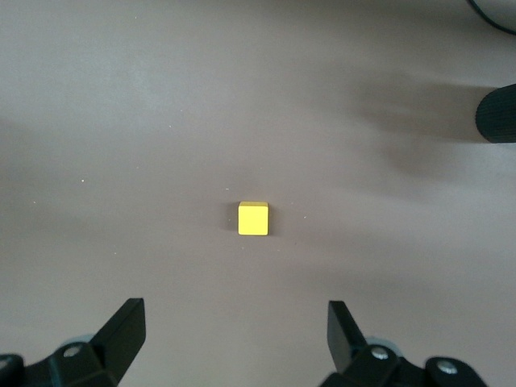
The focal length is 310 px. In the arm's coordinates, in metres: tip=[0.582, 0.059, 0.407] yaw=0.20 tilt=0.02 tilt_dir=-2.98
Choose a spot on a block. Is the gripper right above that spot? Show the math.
Block: at (253, 213)
Spot straight below the gripper: (255, 205)
Gap right in the image ≈ -0.004 m
Gap up in the image ≈ -0.014 m
Image right, in the arm's axes = (cos(yaw), sin(yaw)) = (cos(0.20), sin(0.20)) = (0.980, 0.199)
Image up, in the arm's axes = (-sin(yaw), cos(yaw)) = (-0.199, 0.980)
Move = gap right × image right + gap up × image up = -0.004 × (0.980, 0.199) + (-0.014) × (-0.199, 0.980) = (-0.001, -0.015) m
Goal = tip + move = (0.582, 0.059) + (-0.001, -0.015) = (0.581, 0.044) m
Length of the move = √((-0.001)² + (-0.015)²) = 0.015 m
Lined up (within 0.02 m)? 0.015 < 0.02, so yes
